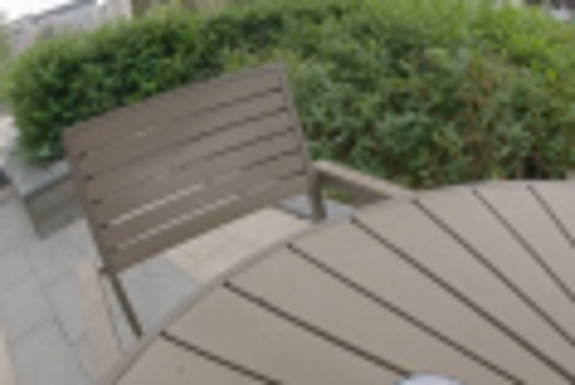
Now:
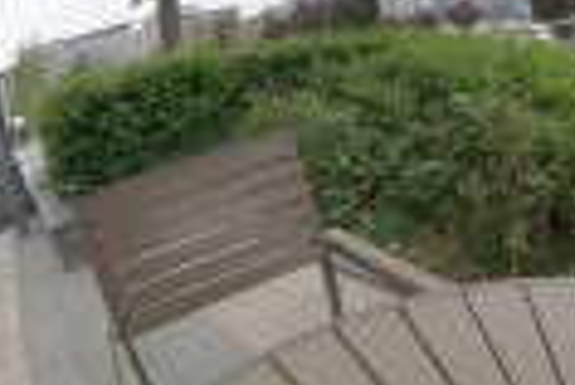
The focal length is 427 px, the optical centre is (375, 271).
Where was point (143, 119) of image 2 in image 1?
[115, 80]
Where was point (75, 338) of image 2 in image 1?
[49, 302]
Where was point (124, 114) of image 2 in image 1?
[96, 76]
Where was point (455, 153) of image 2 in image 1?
[431, 105]
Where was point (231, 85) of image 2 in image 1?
[202, 46]
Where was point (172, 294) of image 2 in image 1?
[160, 226]
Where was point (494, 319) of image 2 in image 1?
[509, 209]
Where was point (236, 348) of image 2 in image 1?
[214, 300]
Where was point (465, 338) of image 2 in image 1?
[484, 224]
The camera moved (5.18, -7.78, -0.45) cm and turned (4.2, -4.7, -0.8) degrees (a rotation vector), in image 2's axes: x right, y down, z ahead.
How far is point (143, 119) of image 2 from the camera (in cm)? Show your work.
In image 1: (115, 80)
Lens distortion: too large to triangulate
Depth by eye ≈ 249.6 cm
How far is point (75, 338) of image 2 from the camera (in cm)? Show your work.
In image 1: (49, 302)
Lens distortion: too large to triangulate
Depth by eye ≈ 160.1 cm
